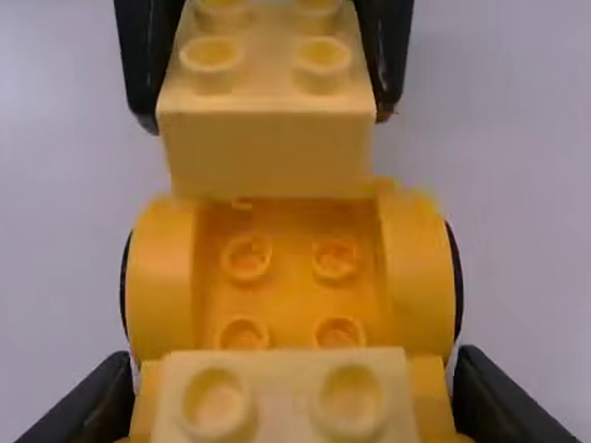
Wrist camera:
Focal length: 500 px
Query: Let me know the depth of the spot at pixel column 435, row 362. A rough figure will do. Answer in a sentence.
Result: From the viewpoint of this photo, the spot at pixel column 435, row 362 is 78 mm away.
Query: Let me know the depth of the spot at pixel column 460, row 146. A rough figure will do. Answer in a sentence.
Result: From the viewpoint of this photo, the spot at pixel column 460, row 146 is 140 mm away.
Query: Let me know the depth of the spot at pixel column 18, row 210. A rough figure will do. Answer in a sentence.
Result: From the viewpoint of this photo, the spot at pixel column 18, row 210 is 135 mm away.
Query: Let me know the depth of the spot at pixel column 503, row 243. A rough figure will do. Answer in a sentence.
Result: From the viewpoint of this photo, the spot at pixel column 503, row 243 is 120 mm away.
Query: Let me know the depth of the spot at pixel column 48, row 165. A rough figure will do. Answer in a sentence.
Result: From the viewpoint of this photo, the spot at pixel column 48, row 165 is 145 mm away.
